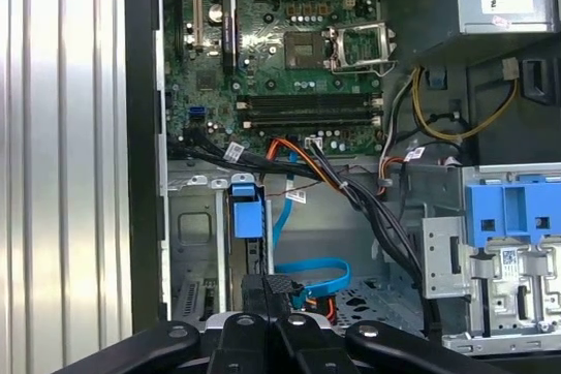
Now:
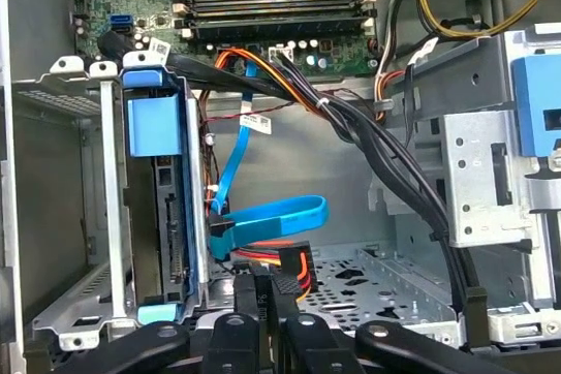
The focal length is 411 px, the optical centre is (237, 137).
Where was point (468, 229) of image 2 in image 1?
[433, 288]
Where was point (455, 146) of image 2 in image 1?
[428, 237]
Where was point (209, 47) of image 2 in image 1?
[261, 133]
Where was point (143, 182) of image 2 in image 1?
[239, 251]
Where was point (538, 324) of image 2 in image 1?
[471, 346]
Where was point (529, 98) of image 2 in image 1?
[473, 213]
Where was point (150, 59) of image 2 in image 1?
[247, 178]
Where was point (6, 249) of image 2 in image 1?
[163, 292]
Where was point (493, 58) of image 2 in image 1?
[455, 180]
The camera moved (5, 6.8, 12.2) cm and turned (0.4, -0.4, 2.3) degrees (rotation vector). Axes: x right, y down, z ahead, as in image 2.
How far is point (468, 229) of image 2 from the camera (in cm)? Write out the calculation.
Same point in image 1: (433, 288)
Lens distortion: small
Without the rotation = (433, 288) rotated by (-0.4, 0.4, -2.3) degrees = (443, 284)
Disparity in y = 284 - 229 = 55 px
Pixels from centre = 284 - 137 = 147 px
Depth = (focal length * move down - pixels from centre * move ahead) / disparity = (411 * 6.8 - 147 * 12.2) / 55 = (2794.8 - 1793.4) / 55 = 1001.4 / 55 = 18.2 cm
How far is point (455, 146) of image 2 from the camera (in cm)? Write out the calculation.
Same point in image 1: (428, 237)
Lens distortion: small
Without the rotation = (428, 237) rotated by (-0.4, 0.4, -2.3) degrees = (436, 233)
Disparity in y = 233 - 146 = 87 px
Pixels from centre = 233 - 137 = 96 px
Depth = (focal length * move down - pixels from centre * move ahead) / disparity = (411 * 6.8 - 96 * 12.2) / 87 = (2794.8 - 1171.2) / 87 = 1623.6 / 87 = 18.7 cm
